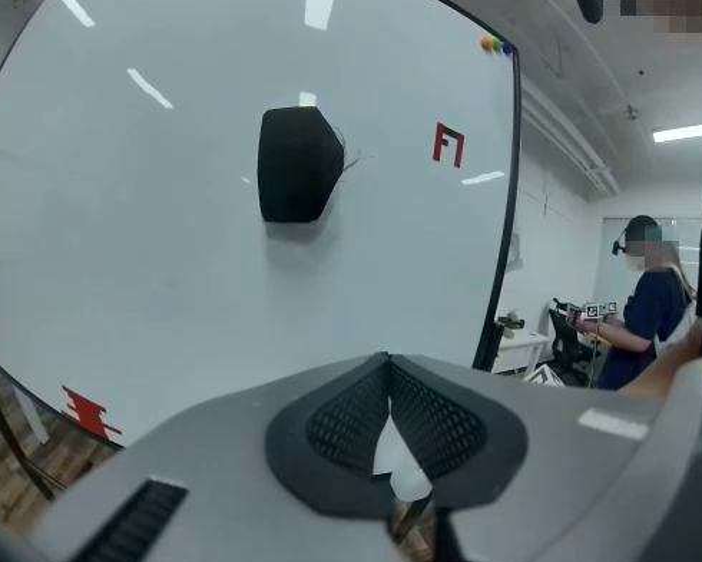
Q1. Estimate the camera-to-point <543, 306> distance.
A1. About 83.4 in

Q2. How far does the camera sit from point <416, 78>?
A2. About 8.3 in

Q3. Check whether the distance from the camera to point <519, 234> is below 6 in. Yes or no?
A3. No

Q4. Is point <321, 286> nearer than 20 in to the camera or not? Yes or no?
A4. Yes

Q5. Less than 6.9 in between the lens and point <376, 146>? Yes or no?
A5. No

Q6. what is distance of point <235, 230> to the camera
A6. About 8.7 in

